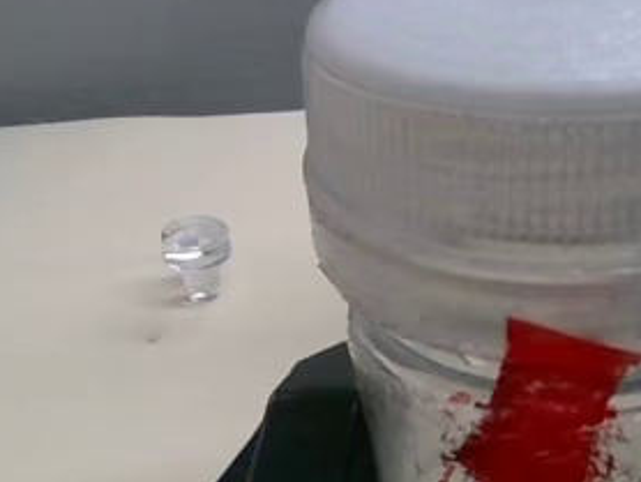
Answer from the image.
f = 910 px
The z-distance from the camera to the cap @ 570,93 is 52 millimeters.
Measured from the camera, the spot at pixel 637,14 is 60 millimeters away.
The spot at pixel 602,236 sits 53 millimeters from the camera.
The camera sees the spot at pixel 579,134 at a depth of 52 millimeters.
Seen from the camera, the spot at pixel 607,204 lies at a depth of 53 millimeters.
